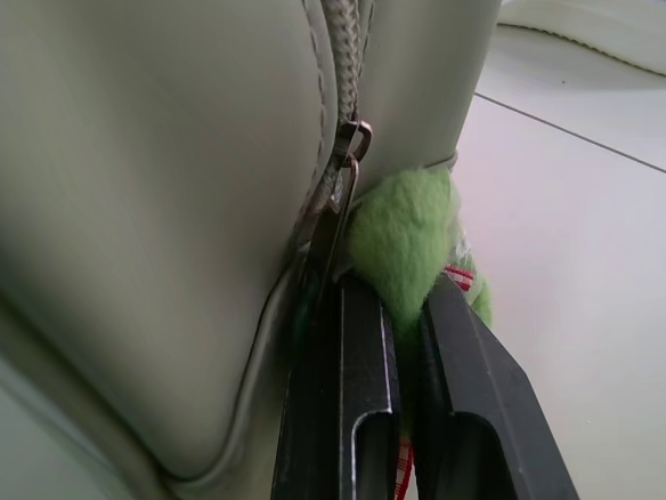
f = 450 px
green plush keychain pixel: 407,247
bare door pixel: Not in frame
